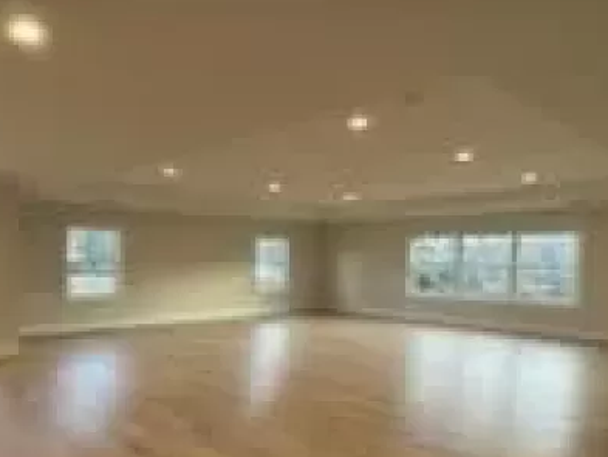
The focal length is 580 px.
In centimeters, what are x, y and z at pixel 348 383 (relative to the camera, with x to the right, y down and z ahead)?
(46, 166, 631)

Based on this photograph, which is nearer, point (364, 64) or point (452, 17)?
point (452, 17)

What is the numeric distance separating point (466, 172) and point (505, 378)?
274 cm

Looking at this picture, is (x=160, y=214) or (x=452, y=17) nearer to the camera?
(x=452, y=17)

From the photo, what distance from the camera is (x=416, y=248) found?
12.7m

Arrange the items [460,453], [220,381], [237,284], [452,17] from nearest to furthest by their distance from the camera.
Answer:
1. [452,17]
2. [460,453]
3. [220,381]
4. [237,284]

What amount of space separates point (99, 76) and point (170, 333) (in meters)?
6.82

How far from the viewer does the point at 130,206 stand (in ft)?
33.7

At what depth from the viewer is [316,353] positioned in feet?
26.7

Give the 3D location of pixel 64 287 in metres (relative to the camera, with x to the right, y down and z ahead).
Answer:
(-4.09, 0.99, 9.41)

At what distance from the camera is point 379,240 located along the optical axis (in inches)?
522

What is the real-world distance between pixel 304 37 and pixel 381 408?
351cm

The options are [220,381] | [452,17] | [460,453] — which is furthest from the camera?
[220,381]

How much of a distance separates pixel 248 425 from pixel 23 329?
6047 mm

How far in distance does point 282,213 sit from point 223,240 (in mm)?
1558

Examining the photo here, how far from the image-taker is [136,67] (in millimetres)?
3431

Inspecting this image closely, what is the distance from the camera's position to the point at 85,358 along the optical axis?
7.18m

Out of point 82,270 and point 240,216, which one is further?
point 240,216

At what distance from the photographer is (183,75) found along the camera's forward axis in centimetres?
359

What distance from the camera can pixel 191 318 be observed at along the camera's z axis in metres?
11.5

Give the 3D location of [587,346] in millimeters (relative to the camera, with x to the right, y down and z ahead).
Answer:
(4261, 1834, 9642)

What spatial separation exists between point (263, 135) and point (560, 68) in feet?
8.62

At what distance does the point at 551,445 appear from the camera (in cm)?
446
